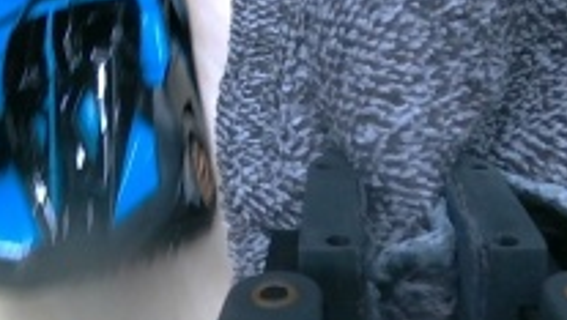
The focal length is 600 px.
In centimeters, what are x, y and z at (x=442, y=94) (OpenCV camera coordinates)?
(2.1, -0.9, 7.6)

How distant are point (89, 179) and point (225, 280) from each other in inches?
1.84

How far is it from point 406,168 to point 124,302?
125 mm

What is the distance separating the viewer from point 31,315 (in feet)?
0.604

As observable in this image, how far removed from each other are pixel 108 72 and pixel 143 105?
0.016 meters

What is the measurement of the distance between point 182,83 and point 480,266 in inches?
5.48

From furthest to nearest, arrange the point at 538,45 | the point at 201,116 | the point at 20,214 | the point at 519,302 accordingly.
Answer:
the point at 201,116 → the point at 20,214 → the point at 538,45 → the point at 519,302

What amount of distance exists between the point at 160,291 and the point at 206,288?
0.014 m

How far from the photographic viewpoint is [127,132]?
0.171 m

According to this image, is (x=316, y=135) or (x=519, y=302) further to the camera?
(x=316, y=135)

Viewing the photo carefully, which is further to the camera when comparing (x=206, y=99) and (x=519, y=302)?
(x=206, y=99)

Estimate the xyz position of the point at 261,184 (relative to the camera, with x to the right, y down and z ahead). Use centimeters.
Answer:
(-0.3, 0.4, 9.4)

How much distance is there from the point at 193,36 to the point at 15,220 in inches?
3.47

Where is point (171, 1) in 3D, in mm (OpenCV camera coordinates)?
(-37, -53, 205)

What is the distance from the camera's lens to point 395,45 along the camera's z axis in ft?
0.254

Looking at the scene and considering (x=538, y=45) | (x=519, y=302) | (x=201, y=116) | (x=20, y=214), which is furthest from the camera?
(x=201, y=116)

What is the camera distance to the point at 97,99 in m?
0.175

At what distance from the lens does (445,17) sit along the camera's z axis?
0.076 meters

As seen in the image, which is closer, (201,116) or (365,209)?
(365,209)

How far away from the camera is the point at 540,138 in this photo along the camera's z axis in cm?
8.1

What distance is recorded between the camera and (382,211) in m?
0.077

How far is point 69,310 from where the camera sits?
0.595ft

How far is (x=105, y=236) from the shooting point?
0.153m
